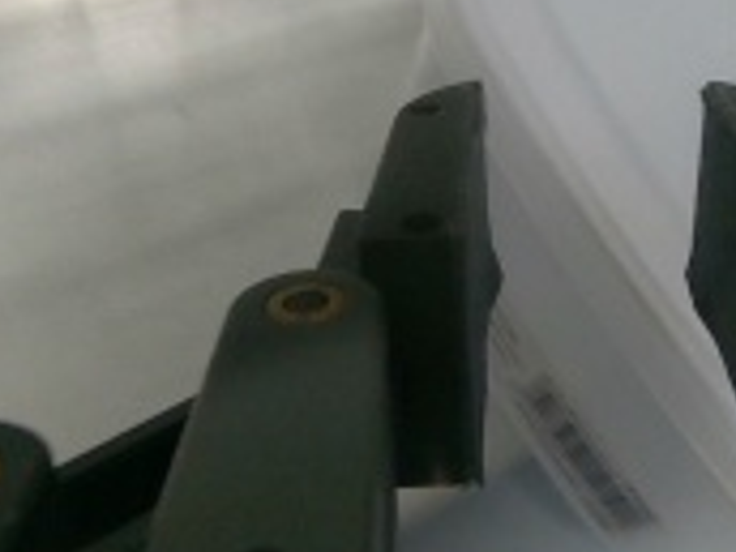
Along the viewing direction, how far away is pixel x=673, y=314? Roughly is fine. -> 12 cm
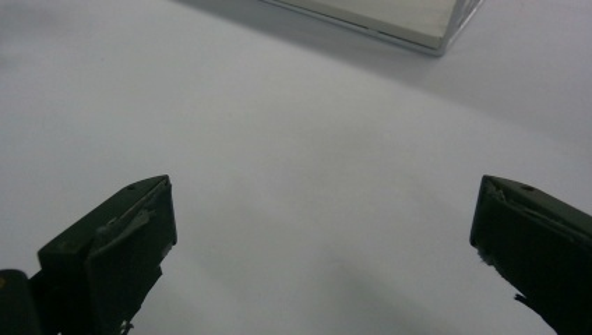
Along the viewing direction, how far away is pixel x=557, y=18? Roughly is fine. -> 26 cm
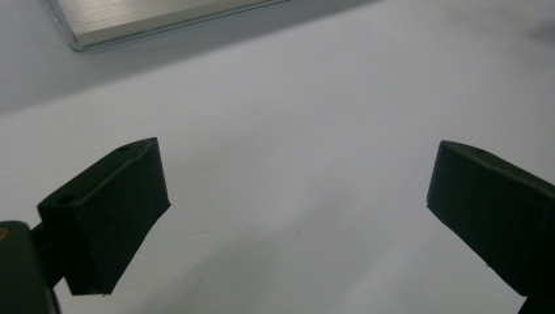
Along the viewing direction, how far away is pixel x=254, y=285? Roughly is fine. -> 13 cm
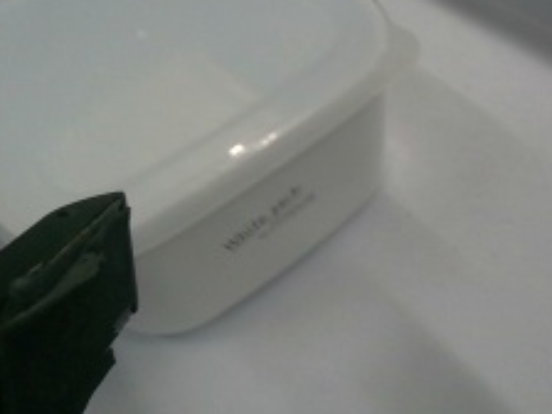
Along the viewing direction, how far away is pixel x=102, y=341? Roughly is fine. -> 8 cm
